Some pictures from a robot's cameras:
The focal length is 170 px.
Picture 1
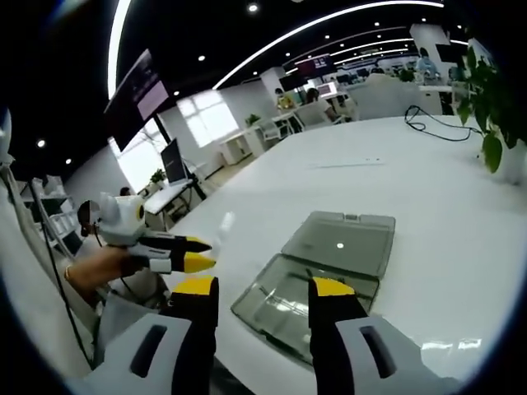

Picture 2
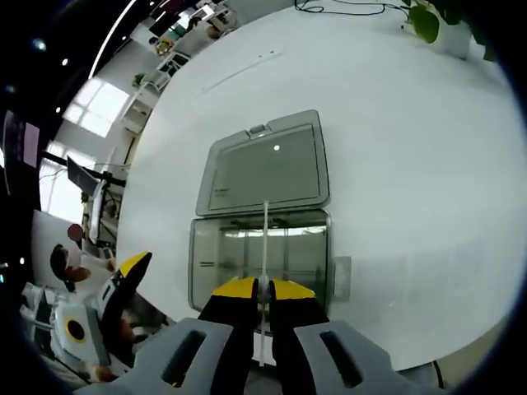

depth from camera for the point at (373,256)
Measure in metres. 0.14
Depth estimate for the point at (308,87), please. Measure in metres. 0.23
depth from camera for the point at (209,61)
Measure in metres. 0.51
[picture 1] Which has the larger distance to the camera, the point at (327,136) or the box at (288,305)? point at (327,136)
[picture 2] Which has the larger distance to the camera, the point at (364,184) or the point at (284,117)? point at (284,117)
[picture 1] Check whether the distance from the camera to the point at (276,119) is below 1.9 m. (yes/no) No
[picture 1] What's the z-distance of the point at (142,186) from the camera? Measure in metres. 3.68
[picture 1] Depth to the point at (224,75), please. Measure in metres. 4.22
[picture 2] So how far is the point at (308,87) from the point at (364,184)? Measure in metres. 0.18
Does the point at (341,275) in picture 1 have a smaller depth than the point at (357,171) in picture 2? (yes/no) No
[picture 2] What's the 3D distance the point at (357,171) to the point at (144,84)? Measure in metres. 3.88
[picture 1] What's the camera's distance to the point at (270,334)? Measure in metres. 0.15
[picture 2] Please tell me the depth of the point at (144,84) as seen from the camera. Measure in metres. 2.20
